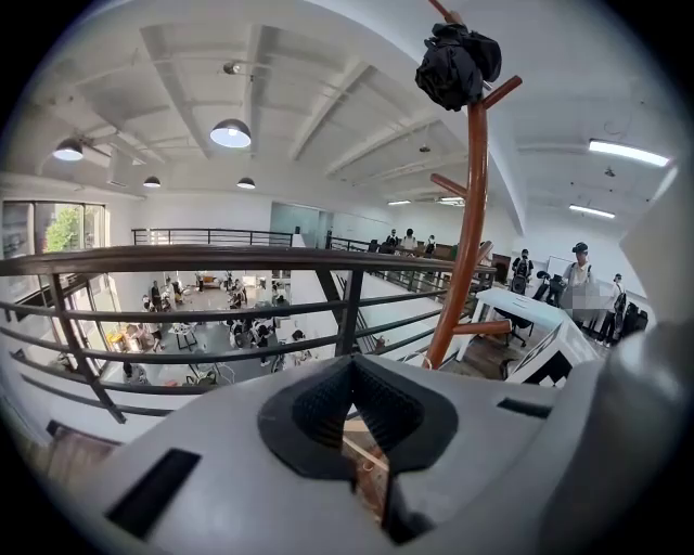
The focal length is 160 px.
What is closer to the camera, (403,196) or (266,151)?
(266,151)

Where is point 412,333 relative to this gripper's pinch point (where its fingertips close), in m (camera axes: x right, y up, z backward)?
(1.229, -1.046, -2.851)

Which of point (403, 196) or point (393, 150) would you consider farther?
point (403, 196)

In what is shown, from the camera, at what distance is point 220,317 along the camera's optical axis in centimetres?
46.4

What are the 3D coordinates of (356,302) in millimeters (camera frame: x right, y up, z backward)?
(36, -123, -755)

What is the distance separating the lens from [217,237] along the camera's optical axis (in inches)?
177.12

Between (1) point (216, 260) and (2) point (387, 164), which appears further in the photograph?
(2) point (387, 164)

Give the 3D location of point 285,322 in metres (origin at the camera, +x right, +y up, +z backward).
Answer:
(-1.834, -1.349, -4.542)

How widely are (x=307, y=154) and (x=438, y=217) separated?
17.279 ft

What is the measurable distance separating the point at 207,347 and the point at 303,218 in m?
5.373

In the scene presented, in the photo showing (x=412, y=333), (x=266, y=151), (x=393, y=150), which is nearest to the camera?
(x=412, y=333)

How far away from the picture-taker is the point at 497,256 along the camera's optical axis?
4.223 metres

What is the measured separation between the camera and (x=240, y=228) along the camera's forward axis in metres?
4.780

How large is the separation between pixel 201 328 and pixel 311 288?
410.3 centimetres

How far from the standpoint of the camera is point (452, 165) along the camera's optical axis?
133.61 inches

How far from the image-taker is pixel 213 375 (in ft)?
9.867

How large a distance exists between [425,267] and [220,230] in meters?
5.925

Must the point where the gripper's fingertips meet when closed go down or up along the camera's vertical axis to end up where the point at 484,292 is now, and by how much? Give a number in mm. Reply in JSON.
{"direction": "down", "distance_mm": 117}

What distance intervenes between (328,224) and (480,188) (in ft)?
21.462

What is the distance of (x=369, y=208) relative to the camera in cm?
658.6

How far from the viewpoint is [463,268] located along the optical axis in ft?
0.727

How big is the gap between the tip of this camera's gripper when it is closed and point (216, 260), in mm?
491

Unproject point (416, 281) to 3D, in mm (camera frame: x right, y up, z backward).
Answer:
(1587, -111, -3643)

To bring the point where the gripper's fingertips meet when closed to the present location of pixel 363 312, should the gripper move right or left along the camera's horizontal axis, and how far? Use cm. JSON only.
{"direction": "right", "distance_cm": 40.2}

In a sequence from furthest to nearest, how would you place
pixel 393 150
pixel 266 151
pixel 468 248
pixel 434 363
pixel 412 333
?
pixel 266 151 → pixel 393 150 → pixel 412 333 → pixel 434 363 → pixel 468 248

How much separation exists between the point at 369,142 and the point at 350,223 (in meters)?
3.275

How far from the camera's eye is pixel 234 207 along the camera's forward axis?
4.482 m
